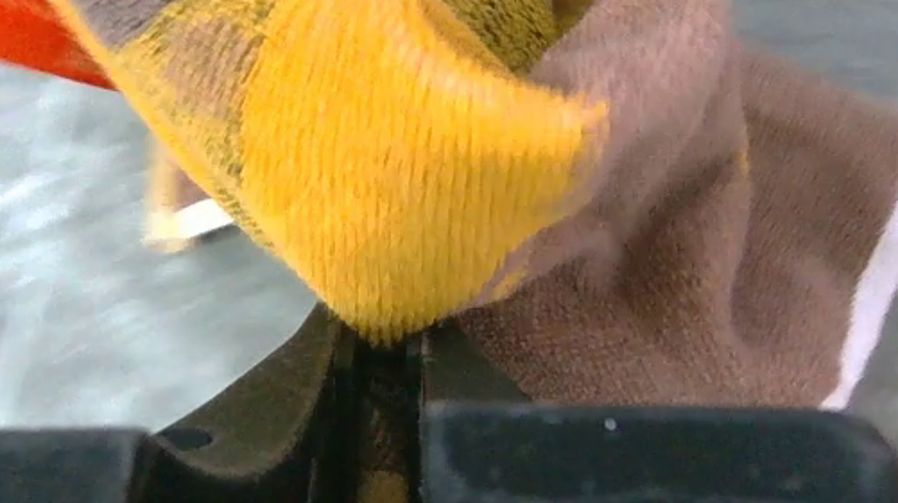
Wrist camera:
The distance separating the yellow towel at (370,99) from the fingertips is 6.2 centimetres.
